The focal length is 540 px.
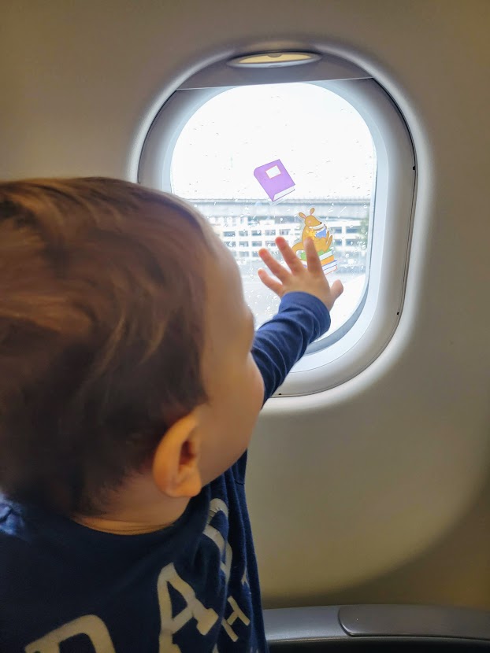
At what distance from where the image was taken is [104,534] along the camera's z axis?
507 millimetres

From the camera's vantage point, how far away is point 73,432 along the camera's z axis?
1.40 ft

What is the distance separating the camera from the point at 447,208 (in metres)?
0.77

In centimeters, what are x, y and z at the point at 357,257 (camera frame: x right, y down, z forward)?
(20, -12, 94)

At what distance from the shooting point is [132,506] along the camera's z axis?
1.67 feet

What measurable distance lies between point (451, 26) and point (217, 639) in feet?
2.58

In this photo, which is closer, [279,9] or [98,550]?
[98,550]

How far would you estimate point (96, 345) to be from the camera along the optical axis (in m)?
0.39

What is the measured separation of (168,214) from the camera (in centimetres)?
43

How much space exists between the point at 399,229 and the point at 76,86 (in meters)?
0.51

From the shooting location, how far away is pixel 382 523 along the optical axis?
95cm

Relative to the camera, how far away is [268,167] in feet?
2.89

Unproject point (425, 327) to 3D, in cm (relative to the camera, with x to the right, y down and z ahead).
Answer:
(28, 0, 83)

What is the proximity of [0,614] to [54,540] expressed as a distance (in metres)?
0.07

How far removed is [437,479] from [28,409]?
74cm

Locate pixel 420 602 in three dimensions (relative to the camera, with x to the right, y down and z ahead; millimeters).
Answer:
(333, 525, 1024)

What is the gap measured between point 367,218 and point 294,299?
255mm

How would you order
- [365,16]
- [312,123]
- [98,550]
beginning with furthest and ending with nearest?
1. [312,123]
2. [365,16]
3. [98,550]

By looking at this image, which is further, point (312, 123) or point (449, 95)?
point (312, 123)

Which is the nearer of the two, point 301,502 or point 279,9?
point 279,9

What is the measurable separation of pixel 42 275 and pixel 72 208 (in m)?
0.06

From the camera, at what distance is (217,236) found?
472 mm

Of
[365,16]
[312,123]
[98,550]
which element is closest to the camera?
[98,550]
